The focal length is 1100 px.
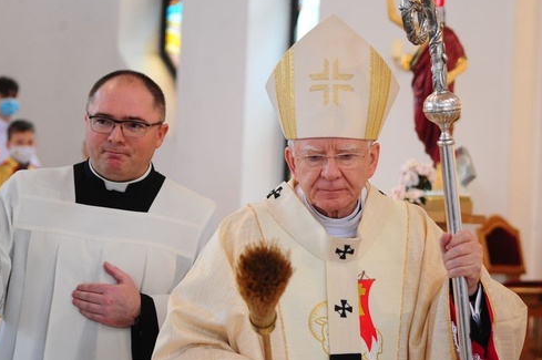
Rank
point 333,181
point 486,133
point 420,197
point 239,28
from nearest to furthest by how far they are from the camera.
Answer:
point 333,181 → point 420,197 → point 486,133 → point 239,28

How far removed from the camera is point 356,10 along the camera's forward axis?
33.4 feet

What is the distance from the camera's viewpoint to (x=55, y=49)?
12377 millimetres

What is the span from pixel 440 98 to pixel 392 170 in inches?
284

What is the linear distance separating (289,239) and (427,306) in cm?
44

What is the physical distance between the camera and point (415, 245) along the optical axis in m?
3.24

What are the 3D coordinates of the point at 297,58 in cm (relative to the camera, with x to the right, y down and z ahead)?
(8, -36, 328)

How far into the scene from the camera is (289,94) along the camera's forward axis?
3.25 metres

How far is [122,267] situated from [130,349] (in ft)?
0.90

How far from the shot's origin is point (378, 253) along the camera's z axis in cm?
318

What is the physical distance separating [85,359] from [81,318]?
13cm

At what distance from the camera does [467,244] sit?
270 centimetres

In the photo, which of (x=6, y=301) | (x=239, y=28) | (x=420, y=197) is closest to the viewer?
(x=6, y=301)

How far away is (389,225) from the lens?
3.24 meters

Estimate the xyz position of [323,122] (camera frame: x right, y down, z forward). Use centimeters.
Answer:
(15, -16, 308)

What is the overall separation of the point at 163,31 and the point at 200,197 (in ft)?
28.2

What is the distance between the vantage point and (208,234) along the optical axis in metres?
3.83

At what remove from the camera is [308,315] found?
3.10 meters

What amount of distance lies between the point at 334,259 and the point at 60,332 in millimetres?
1015

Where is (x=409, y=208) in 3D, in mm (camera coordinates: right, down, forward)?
(419, 87, 3322)

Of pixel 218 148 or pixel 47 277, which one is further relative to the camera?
pixel 218 148

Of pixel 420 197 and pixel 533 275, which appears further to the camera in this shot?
pixel 533 275

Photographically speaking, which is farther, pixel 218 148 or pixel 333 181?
pixel 218 148
